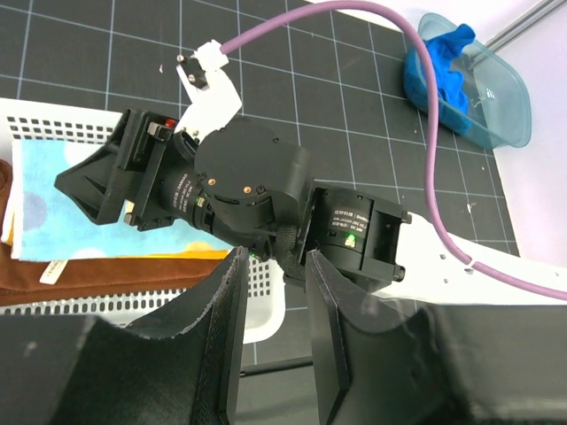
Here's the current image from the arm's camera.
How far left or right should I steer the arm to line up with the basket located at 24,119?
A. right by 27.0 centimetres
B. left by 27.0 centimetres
B. left by 27.0 centimetres
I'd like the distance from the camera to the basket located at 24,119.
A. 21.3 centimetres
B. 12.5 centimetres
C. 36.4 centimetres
C. 36.4 centimetres
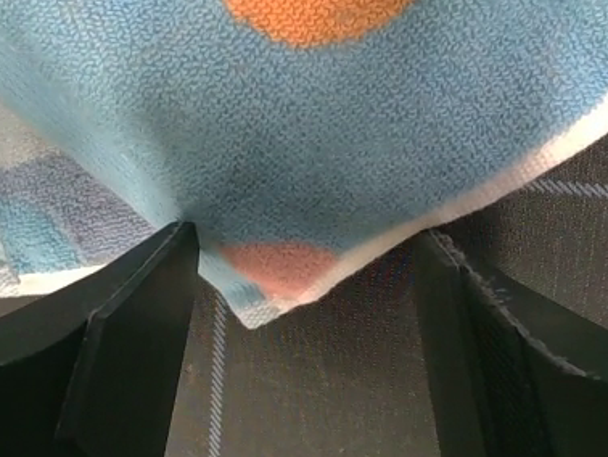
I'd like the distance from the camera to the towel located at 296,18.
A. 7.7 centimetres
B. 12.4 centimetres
B. 12.4 centimetres
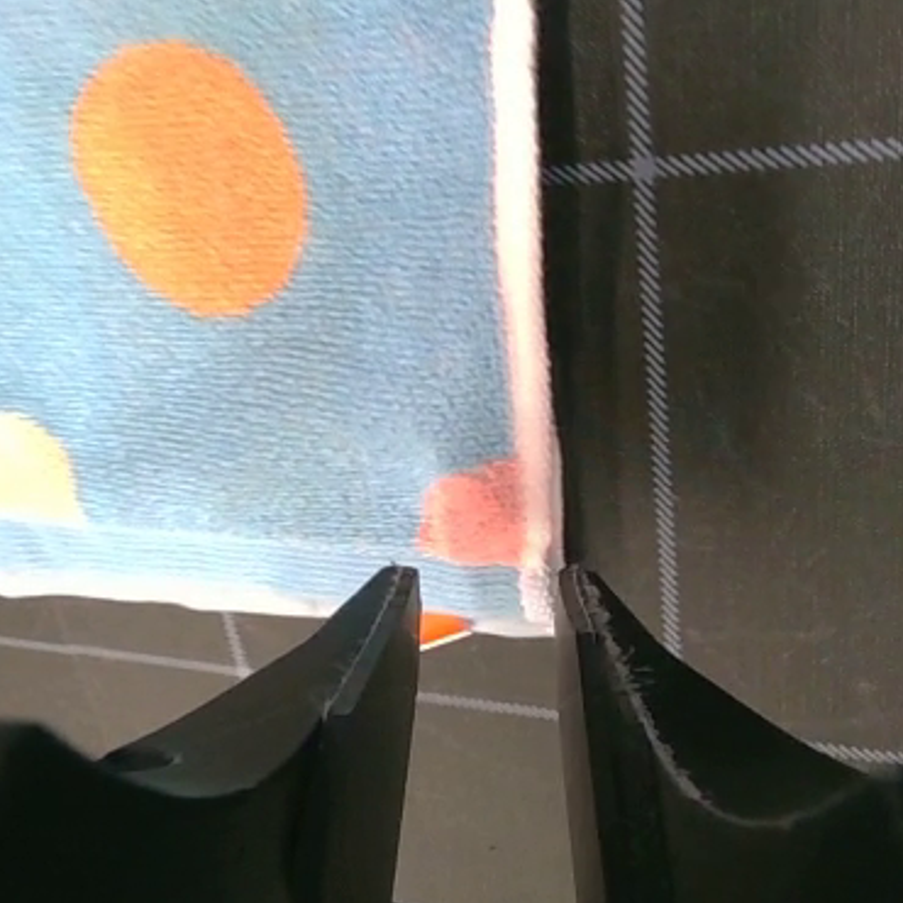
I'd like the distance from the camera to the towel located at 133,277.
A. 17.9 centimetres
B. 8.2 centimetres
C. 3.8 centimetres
A. 17.9 centimetres
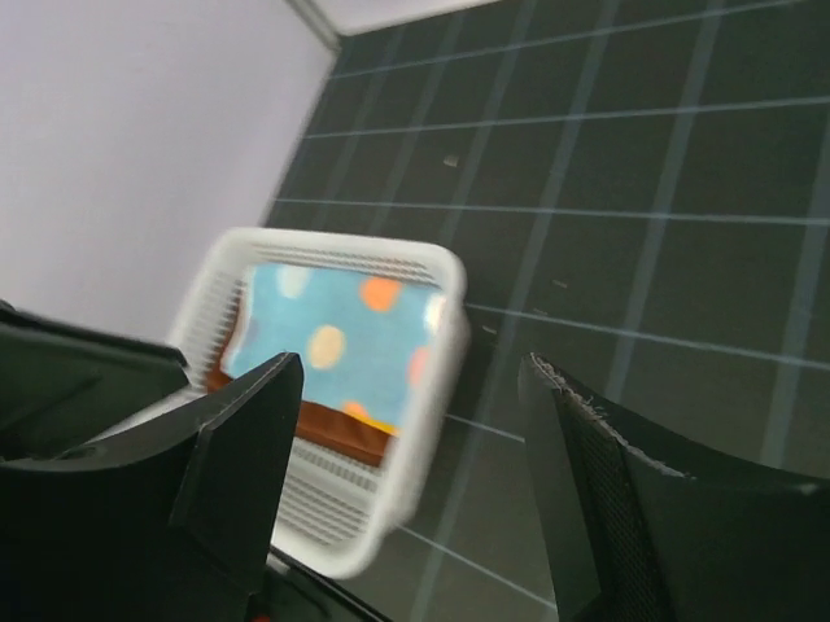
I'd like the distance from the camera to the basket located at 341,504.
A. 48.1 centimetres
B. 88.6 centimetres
A. 48.1 centimetres
